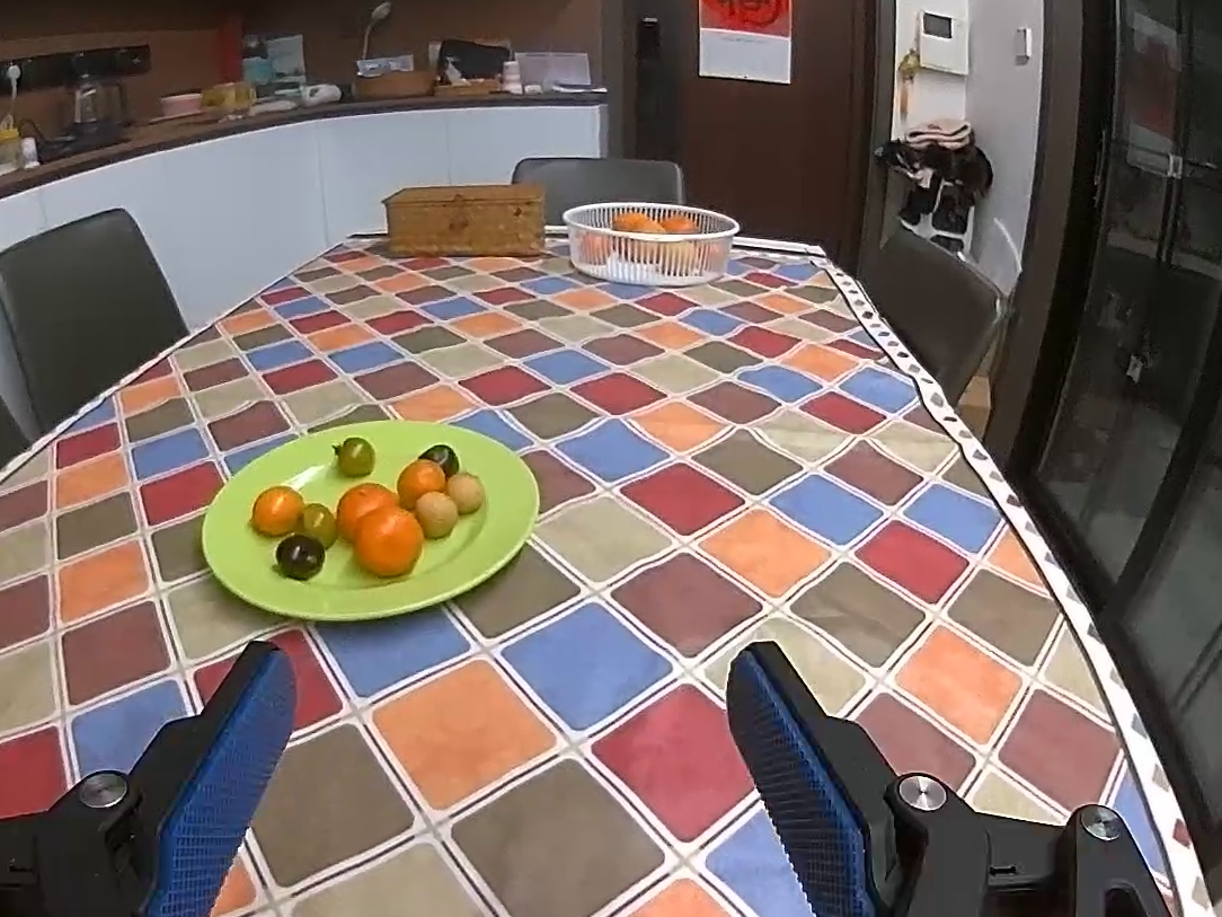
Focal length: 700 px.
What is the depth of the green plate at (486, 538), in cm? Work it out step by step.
Physical span ≈ 21.8 cm
Opposite edges: (201, 544), (537, 496)
Span in the image = sqrt((537 - 201)^2 + (544 - 496)^2) = 339 px
Distance from the camera = focal length * physical span / span in the image = 700 * 21.8 / 339 = 45.0 cm
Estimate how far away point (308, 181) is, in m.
1.949
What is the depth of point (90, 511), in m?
0.473
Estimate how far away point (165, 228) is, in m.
1.352
